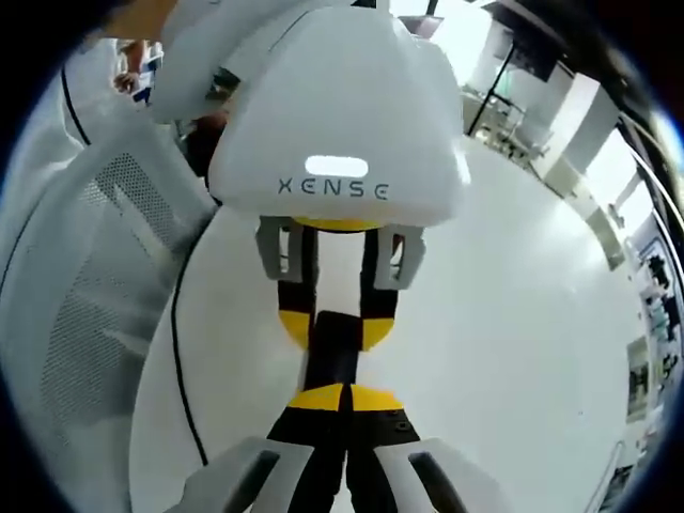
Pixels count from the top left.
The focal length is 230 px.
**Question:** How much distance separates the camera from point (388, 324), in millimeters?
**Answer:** 144 millimeters

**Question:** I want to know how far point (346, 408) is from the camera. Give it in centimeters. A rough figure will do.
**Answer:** 9 centimeters

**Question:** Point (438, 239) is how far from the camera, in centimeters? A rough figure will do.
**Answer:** 26 centimeters

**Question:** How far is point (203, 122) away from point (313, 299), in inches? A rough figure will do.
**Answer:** 34 inches

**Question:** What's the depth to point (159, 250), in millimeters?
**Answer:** 201 millimeters

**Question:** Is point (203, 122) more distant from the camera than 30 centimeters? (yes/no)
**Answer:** yes

